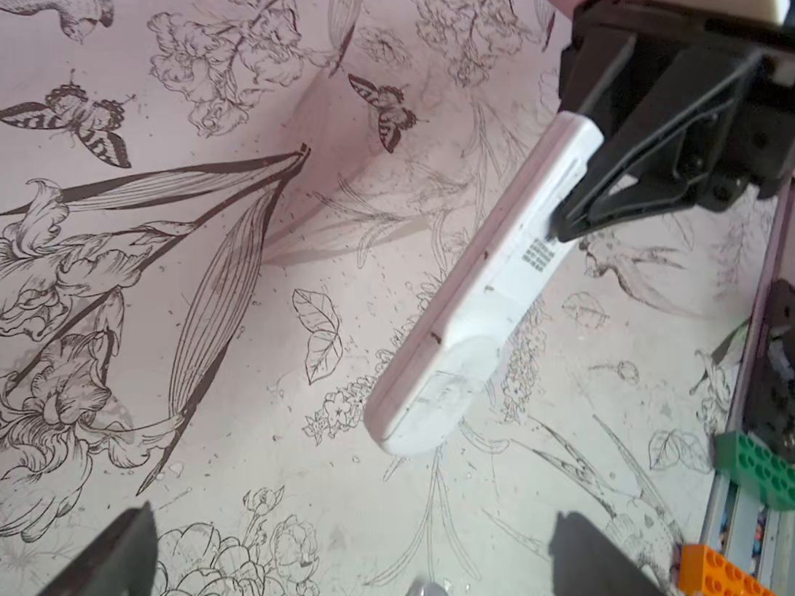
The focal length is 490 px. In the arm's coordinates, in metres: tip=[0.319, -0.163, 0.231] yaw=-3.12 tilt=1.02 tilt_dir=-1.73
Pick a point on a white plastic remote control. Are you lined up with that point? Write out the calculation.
White plastic remote control: at (444, 363)
Spot straight below the gripper: (238, 562)
Error right in the image: about 0.059 m
Error up in the image: about 0.061 m
Image right, in the arm's axes = (cos(yaw), sin(yaw)) = (cos(-3.12), sin(-3.12)) = (-1.000, -0.022)
Image up, in the arm's axes = (-sin(yaw), cos(yaw)) = (0.022, -1.000)
Move = error right * image right + error up * image up = 0.059 * (-1.000, -0.022) + 0.061 * (0.022, -1.000) = (-0.058, -0.062) m
Target = tip + move = (0.319, -0.163) + (-0.058, -0.062) = (0.261, -0.225) m
Length of the move = sqrt((-0.058)^2 + (-0.062)^2) = 0.085 m
Lined up (within 0.02 m)? 0.085 >= 0.02, so no
